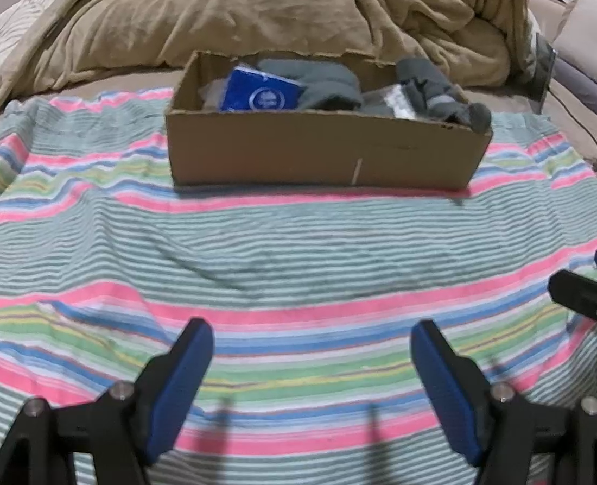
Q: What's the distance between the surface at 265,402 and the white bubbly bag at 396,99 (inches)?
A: They're about 10.1 in apart.
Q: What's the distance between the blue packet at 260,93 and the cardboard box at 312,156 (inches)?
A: They're about 2.4 in apart.
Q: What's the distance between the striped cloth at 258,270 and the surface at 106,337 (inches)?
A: They're about 4.0 in apart.
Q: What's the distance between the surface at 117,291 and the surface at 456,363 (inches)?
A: They're about 6.7 in apart.
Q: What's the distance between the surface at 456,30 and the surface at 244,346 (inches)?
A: They're about 24.8 in apart.
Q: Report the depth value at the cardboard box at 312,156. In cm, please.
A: Maybe 23.6 cm.
